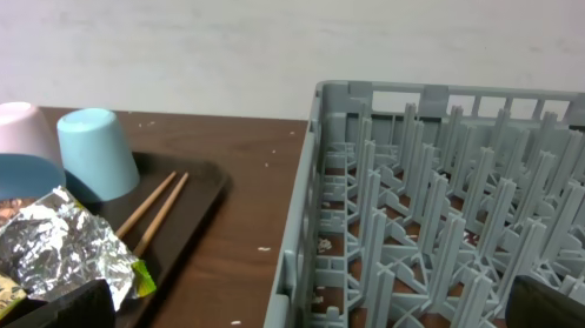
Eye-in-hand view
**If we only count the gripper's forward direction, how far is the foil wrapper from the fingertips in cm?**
14.1 cm

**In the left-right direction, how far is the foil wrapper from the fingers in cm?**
left: 17.5 cm

